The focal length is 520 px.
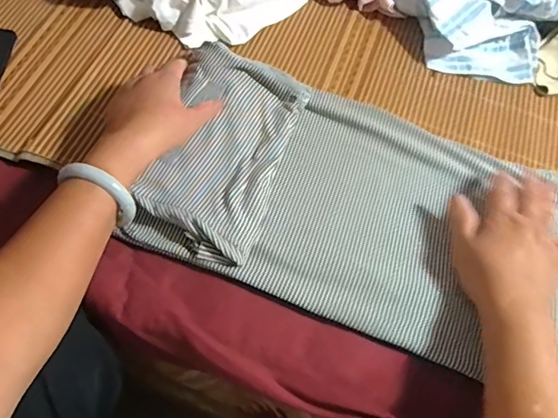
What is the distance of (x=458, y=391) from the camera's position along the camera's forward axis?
460 millimetres

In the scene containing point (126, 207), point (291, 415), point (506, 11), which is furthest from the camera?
point (506, 11)

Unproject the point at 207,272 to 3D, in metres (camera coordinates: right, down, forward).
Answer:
(-0.068, 0.060, 0.486)

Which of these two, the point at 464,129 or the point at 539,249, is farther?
the point at 464,129

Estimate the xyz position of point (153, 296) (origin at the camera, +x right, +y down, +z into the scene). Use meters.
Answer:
(-0.118, 0.082, 0.474)

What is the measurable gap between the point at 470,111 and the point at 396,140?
0.139 meters

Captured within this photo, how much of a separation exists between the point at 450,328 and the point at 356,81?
314 mm

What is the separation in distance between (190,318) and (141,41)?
35.6 cm

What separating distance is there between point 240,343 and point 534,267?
0.266 metres

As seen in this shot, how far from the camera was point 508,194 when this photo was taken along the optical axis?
21.10 inches

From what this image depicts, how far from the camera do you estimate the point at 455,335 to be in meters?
0.480

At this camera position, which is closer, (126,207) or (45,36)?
(126,207)

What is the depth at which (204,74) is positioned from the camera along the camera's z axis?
1.843 ft

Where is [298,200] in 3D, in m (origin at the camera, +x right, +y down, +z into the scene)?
(0.019, -0.009, 0.540)

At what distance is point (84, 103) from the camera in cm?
56.6

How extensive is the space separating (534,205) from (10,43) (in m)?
0.599

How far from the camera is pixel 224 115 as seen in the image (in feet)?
1.803

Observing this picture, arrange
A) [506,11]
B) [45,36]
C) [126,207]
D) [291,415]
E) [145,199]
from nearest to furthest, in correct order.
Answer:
1. [126,207]
2. [145,199]
3. [291,415]
4. [45,36]
5. [506,11]

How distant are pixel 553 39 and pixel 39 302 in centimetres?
69.2

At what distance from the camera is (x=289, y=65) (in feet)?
2.124

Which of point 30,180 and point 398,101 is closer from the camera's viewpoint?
point 30,180

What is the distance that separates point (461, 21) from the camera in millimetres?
649

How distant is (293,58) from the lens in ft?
2.143
